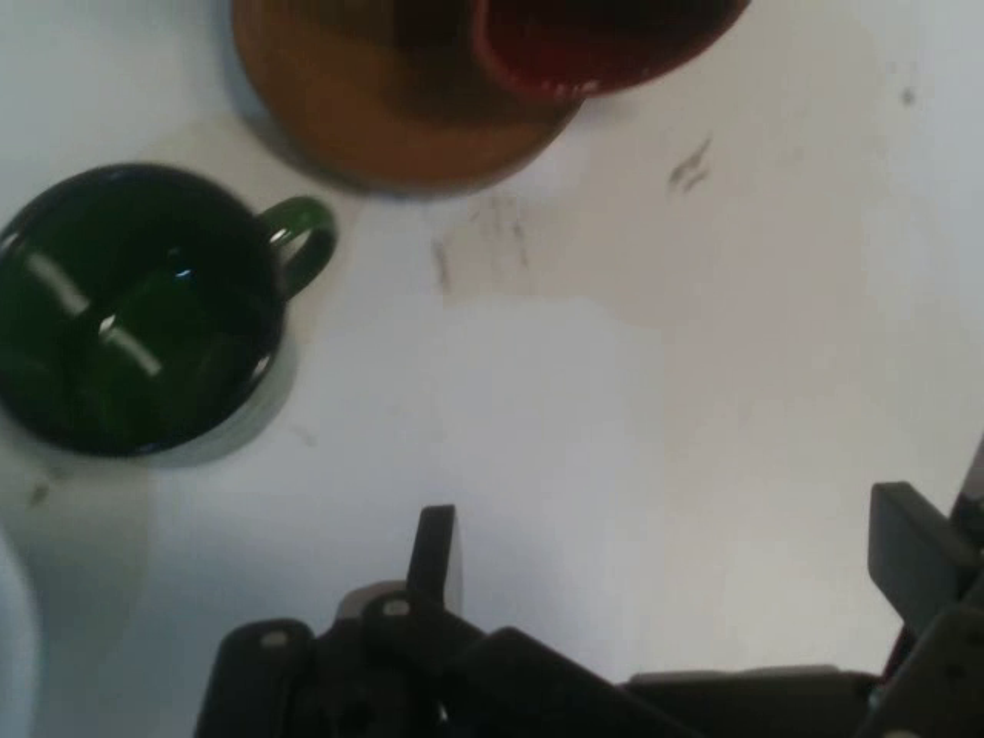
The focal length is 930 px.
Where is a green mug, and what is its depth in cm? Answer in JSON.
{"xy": [142, 309], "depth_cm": 32.9}
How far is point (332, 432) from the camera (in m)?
0.34
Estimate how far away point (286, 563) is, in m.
0.32
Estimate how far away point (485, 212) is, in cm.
35.8
